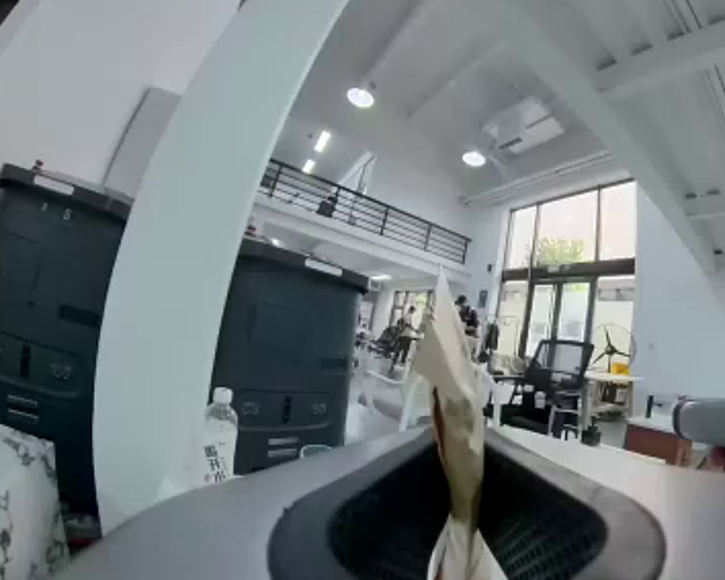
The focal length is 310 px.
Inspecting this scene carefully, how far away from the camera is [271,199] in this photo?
5608 millimetres

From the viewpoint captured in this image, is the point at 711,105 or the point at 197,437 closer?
the point at 197,437

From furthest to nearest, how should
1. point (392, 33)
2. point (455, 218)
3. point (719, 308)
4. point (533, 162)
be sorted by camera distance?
point (455, 218)
point (533, 162)
point (392, 33)
point (719, 308)

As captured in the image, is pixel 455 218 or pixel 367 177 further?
pixel 455 218

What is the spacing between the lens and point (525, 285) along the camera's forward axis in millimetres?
5769

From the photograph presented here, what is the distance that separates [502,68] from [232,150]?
540.8 centimetres

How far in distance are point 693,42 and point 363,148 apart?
6042 millimetres

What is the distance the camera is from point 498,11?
3.331ft

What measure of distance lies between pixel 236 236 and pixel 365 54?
235.32 inches

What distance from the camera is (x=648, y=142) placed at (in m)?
1.458

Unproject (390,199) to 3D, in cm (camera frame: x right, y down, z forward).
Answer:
(53.9, -193.4, 651.1)

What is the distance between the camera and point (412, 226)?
682.7 centimetres

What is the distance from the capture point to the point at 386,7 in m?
3.784

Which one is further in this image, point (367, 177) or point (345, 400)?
point (367, 177)

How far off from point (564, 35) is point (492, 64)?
12.951 feet

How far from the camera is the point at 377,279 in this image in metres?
7.025

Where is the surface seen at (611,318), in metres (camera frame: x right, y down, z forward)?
(4.070, 0.539, 4.026)

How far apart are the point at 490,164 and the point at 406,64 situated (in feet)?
10.344

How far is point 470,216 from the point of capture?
23.695 feet

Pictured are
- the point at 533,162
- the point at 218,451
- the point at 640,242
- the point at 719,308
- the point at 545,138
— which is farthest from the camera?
the point at 533,162

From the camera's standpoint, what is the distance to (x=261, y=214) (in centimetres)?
555.0

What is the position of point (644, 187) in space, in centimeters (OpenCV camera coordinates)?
(220.5, -84.7, 172.2)

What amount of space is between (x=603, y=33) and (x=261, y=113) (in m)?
1.827
